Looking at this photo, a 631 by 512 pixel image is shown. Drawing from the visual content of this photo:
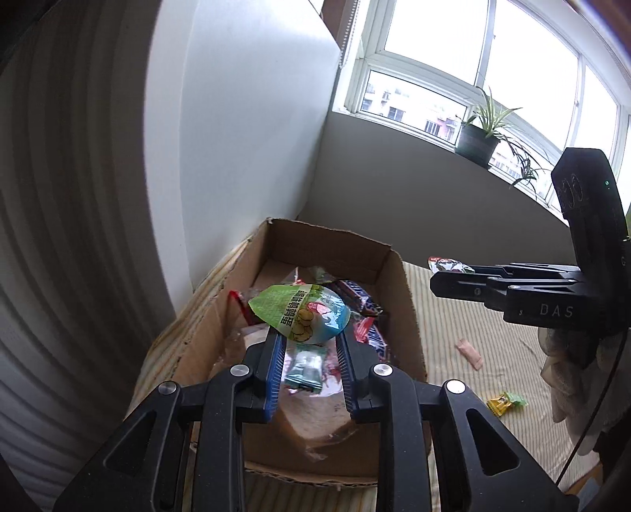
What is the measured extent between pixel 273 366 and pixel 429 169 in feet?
2.447

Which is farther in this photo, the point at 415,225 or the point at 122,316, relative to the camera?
the point at 415,225

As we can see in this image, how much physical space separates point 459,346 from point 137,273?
0.367 m

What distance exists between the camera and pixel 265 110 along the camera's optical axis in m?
0.263

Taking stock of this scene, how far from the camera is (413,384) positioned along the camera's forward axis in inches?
2.71

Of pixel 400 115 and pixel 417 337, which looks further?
pixel 400 115

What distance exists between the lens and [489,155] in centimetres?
57.2

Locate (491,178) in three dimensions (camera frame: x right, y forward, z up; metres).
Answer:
(0.587, 0.591, 0.269)

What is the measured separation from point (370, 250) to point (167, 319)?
0.242 metres

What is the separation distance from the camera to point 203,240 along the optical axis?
231 millimetres

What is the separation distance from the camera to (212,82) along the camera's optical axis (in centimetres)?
14.3

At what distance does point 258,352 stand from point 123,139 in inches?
5.67

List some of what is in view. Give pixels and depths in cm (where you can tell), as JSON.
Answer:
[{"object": "pink packet", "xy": [469, 353], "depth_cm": 24.5}, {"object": "teal-wrapped candy", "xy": [306, 364], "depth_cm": 15.8}, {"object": "snack packet", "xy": [302, 313], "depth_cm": 11.0}, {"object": "yellow-green wrapper", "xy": [507, 403]}]

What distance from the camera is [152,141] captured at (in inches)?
4.29

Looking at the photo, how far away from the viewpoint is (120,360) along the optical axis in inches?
10.16

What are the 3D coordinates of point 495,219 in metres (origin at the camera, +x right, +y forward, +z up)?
(0.645, 0.659, 0.145)

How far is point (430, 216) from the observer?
72.4cm

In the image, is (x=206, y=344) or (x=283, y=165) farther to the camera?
(x=283, y=165)
